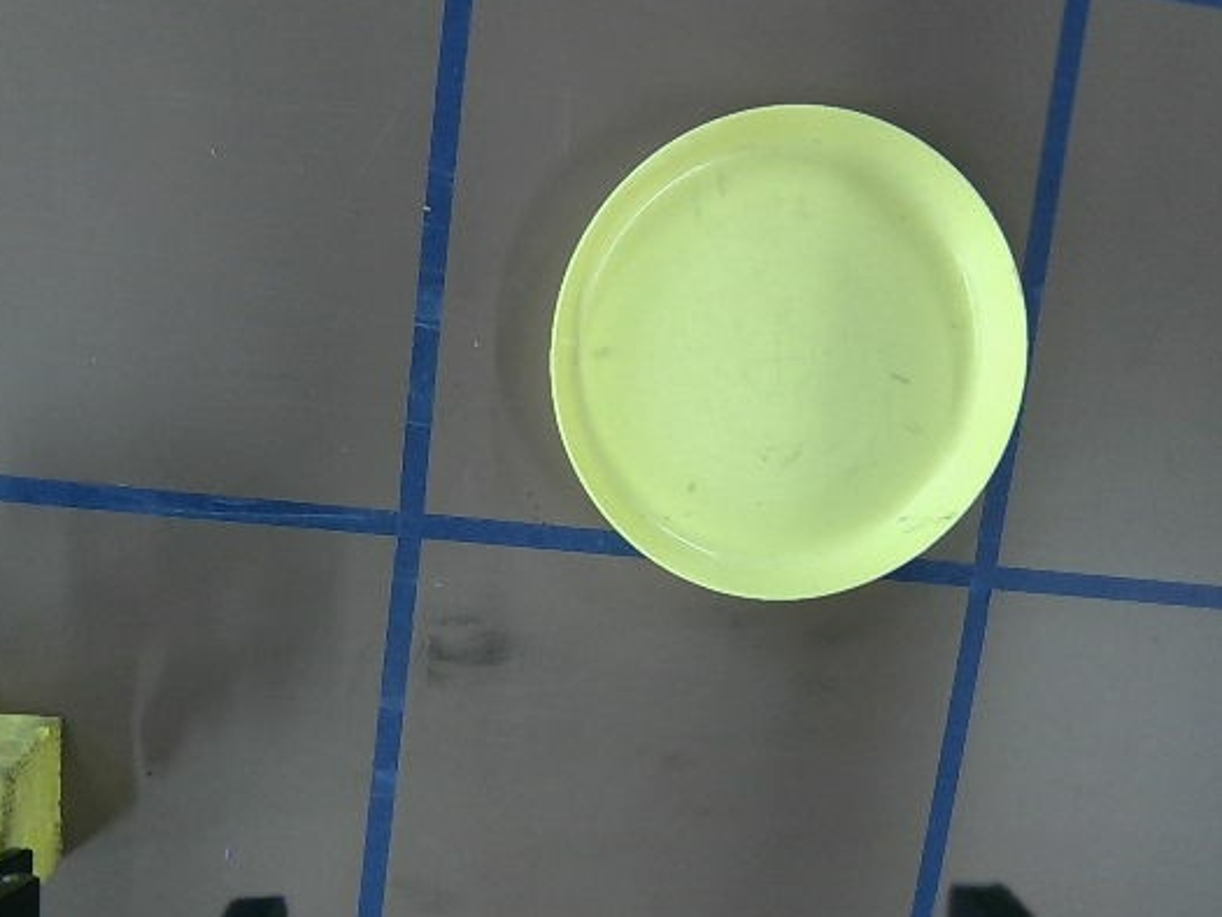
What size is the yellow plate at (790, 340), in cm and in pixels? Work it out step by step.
Physical size ~ 18.4 cm
Opposite edges: (789, 108), (789, 596)
Apparent size = 596 - 108 = 488 px
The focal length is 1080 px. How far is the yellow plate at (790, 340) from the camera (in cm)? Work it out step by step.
Depth = focal length * physical size / apparent size = 1080 * 18.4 / 488 = 40.7 cm
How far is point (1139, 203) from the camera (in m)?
0.428
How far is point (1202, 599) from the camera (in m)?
0.458
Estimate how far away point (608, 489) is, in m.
0.414
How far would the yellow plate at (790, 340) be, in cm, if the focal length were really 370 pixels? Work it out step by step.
Depth = focal length * physical size / apparent size = 370 * 18.4 / 488 = 14.0 cm
